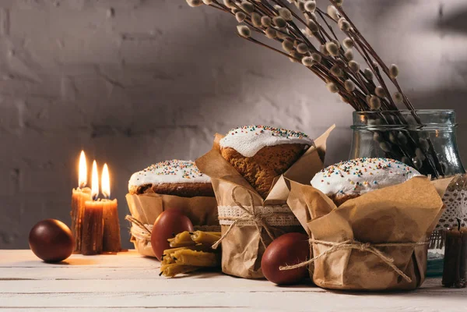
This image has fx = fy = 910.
The iced easter bread at <360, 177> length? In inches, please.
=> It measures roughly 4.7 inches.
To pick up the glass jar at <417, 153>, how wide is it across? In inches, please.
=> 5.4 inches wide.
What depth does the camera see the lit candle at <79, 201> at? In inches, please.
=> I'd estimate 54.7 inches.
